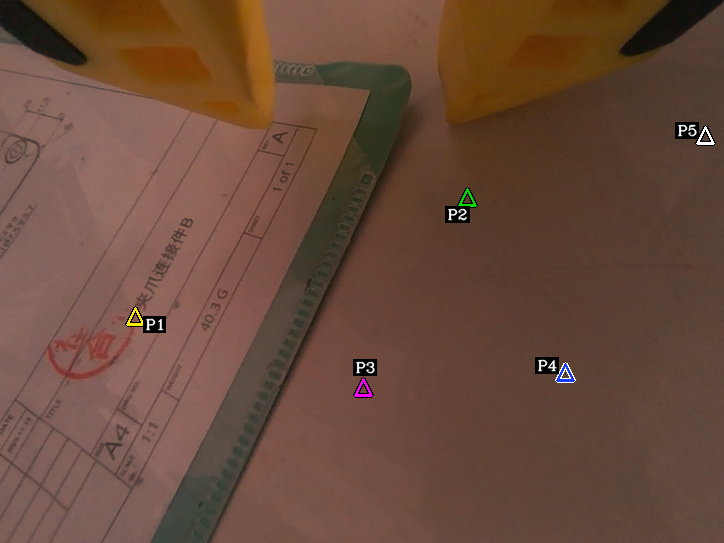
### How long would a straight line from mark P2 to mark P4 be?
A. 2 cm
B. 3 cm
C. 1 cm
B

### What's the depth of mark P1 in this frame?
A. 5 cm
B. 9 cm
B

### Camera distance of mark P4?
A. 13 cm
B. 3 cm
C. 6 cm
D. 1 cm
C

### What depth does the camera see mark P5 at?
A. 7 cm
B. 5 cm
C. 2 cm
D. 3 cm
A

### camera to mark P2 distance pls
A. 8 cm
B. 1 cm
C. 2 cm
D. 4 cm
A

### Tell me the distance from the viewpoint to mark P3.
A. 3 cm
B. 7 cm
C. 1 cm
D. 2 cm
B

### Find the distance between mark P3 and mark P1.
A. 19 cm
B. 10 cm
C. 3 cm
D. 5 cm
D

